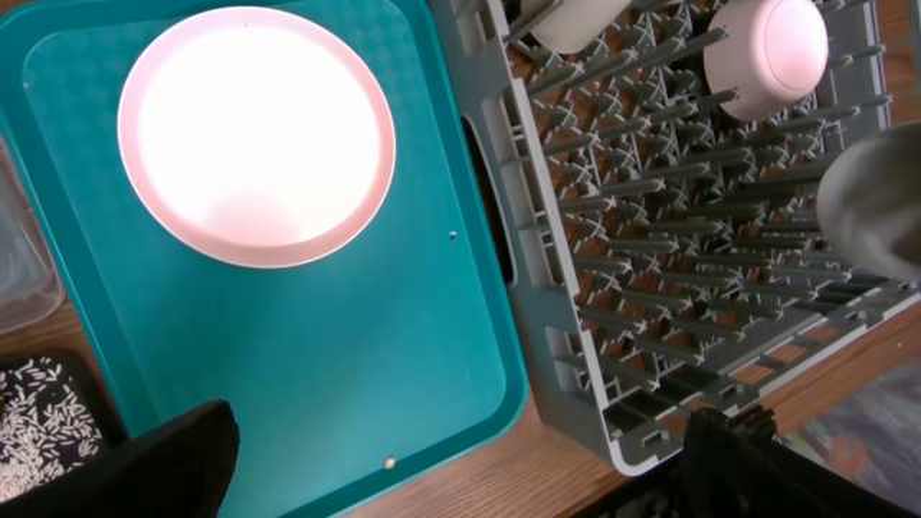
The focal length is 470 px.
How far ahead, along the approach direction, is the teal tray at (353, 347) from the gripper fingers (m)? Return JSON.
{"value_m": 0.245}
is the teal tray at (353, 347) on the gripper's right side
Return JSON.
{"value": false}
